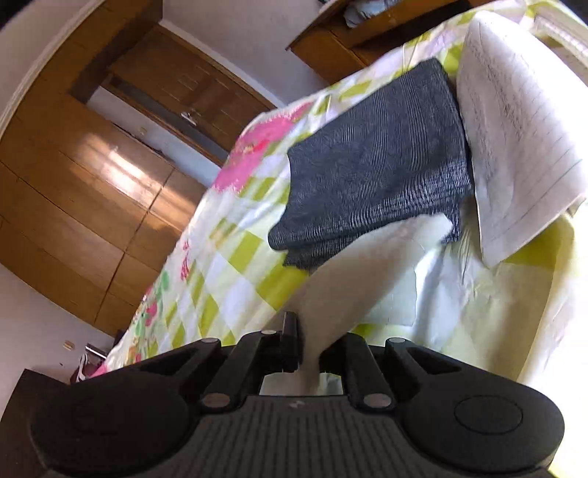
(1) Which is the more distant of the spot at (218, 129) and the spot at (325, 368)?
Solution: the spot at (218, 129)
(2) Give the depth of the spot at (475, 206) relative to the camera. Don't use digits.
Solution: fifteen centimetres
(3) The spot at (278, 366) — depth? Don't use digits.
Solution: ten centimetres
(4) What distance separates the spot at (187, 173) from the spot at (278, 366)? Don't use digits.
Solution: two hundred forty-nine centimetres
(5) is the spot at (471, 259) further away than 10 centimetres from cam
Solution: yes
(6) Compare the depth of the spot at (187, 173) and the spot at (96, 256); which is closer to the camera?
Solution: the spot at (96, 256)
